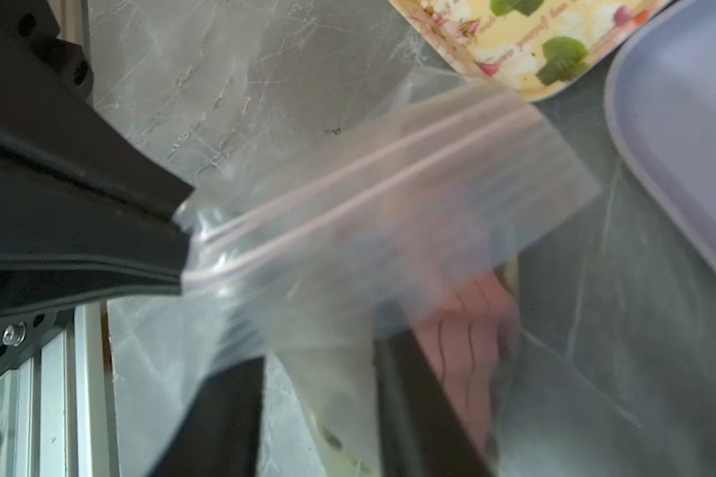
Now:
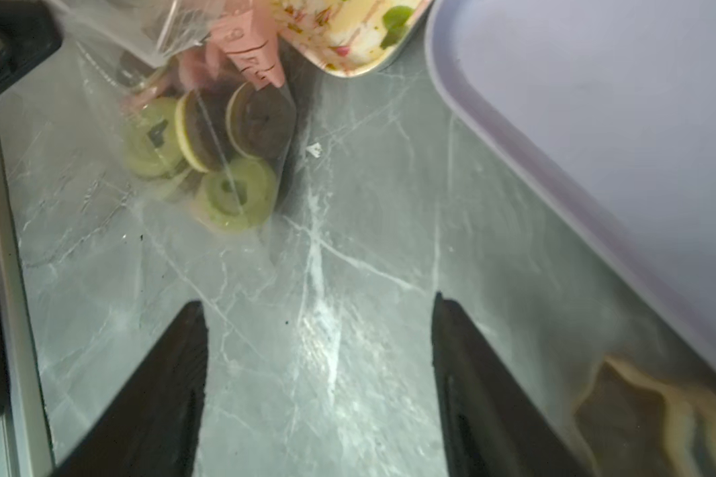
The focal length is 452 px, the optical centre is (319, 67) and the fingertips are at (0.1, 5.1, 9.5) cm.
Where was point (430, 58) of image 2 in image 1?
[610, 106]
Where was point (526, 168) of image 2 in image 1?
out of view
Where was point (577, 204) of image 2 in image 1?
out of view
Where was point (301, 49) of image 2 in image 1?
[446, 56]
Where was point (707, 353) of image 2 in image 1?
out of view
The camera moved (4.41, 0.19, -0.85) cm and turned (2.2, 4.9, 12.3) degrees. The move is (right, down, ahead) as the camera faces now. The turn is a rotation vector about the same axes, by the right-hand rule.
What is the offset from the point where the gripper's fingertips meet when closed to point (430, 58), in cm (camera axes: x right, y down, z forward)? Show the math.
In image 1: (610, 106)
Lens distortion: small
With the camera's turn undone = (610, 106) rotated by (-2.2, -4.9, -12.3) degrees = (562, 65)
Disparity in x = 562 − 430 = 132 px
Pixels from centre = 562 − 319 = 243 px
Depth = (focal length × move right − pixels from centre × move ahead) ÷ disparity = (452 × 4.41 − 243 × (-0.85)) ÷ 132 = (1993.32 − (-206.55)) ÷ 132 = 2199.87 ÷ 132 = 16.7 cm
Right of the camera = (x − centre x) × depth ÷ focal length = (430 − 319) × 16.7 ÷ 452 = 4.1 cm
Down from the camera = (y − centre y) × depth ÷ focal length = (58 − 67) × 16.7 ÷ 452 = -0.3 cm
Offset = (right, down, depth) − fingertips = (4.1, -0.3, 16.7) − (0.1, 5.1, 9.5) = (4.0, -5.4, 7.2) cm
Would closing now pinch that exact spot? no
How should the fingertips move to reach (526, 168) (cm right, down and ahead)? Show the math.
In image 1: out of view, so can't triangulate
Depth by eye ≈ 13.9 cm
Right of the camera ≈ 6.4 cm
Down from the camera ≈ 2.9 cm
Offset = (right, down, depth) − fingertips = (6.4, 2.9, 13.9) − (0.1, 5.1, 9.5) = (6.3, -2.2, 4.4) cm
Would closing now pinch that exact spot? no
